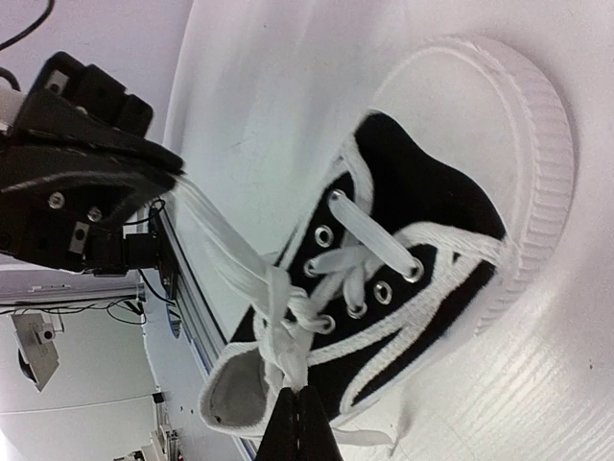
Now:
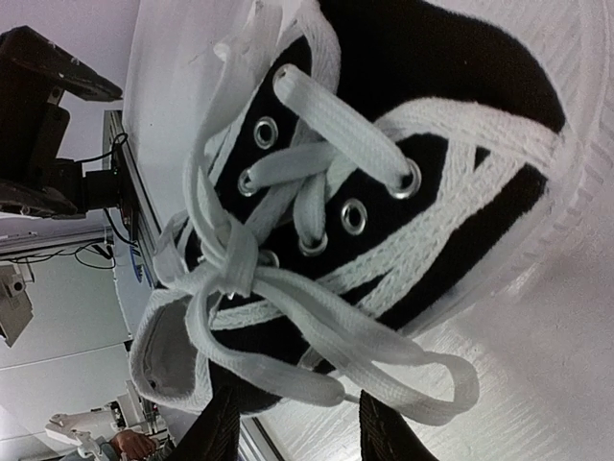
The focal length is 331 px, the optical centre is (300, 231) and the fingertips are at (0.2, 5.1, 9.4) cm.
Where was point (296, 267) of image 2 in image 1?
[346, 325]
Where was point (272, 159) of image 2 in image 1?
[329, 255]
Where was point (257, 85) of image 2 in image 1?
[315, 201]
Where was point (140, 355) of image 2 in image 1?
[208, 396]
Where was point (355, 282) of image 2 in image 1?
[384, 333]
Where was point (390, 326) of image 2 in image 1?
[407, 360]
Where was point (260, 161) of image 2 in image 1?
[320, 256]
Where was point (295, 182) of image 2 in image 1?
[345, 270]
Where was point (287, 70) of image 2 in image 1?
[338, 195]
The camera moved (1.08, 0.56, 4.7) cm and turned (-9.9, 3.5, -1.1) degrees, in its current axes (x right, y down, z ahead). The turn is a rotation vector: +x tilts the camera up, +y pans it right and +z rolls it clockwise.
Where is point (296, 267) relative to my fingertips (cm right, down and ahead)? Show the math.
Match in image 1: (346, 325)
Lens distortion: small
With the camera's turn undone = (346, 325) rotated by (9.9, -3.5, 1.1) degrees = (323, 266)
Parallax in x = 323 - 296 = 27 px
Pixels from centre = 323 - 300 = 23 px
Depth = (focal length × move right - pixels from centre × move ahead) / parallax = (331 × 1.08 - 23 × 4.7) / 27 = (357.48 - 108.1) / 27 = 249.38 / 27 = 9.2 cm
Right of the camera = (x - centre x) × depth / focal length = (296 - 300) × 9.2 / 331 = -0.1 cm
Down from the camera = (y - centre y) × depth / focal length = (267 - 231) × 9.2 / 331 = 1.0 cm
Offset = (right, down, depth) - fingertips = (-0.1, 1.0, 9.2) - (0.2, 5.1, 9.4) = (-0.3, -4.1, -0.2) cm
Between the fingers? no
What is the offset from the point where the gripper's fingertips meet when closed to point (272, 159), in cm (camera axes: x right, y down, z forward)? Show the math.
Match in image 1: (329, 255)
Lens distortion: small
With the camera's turn undone = (329, 255) rotated by (9.9, -3.5, 1.1) degrees = (309, 198)
Parallax in y = 198 - 159 = 39 px
Pixels from centre = 198 - 231 = -33 px
Depth = (focal length × move down - pixels from centre × move ahead) / parallax = (331 × 0.56 - (-33) × 4.7) / 39 = (185.36 - (-155.1)) / 39 = 340.46 / 39 = 8.7 cm
Right of the camera = (x - centre x) × depth / focal length = (272 - 300) × 8.7 / 331 = -0.7 cm
Down from the camera = (y - centre y) × depth / focal length = (159 - 231) × 8.7 / 331 = -1.9 cm
Offset = (right, down, depth) - fingertips = (-0.7, -1.9, 8.7) - (0.2, 5.1, 9.4) = (-0.9, -7.0, -0.7) cm
Between the fingers? no
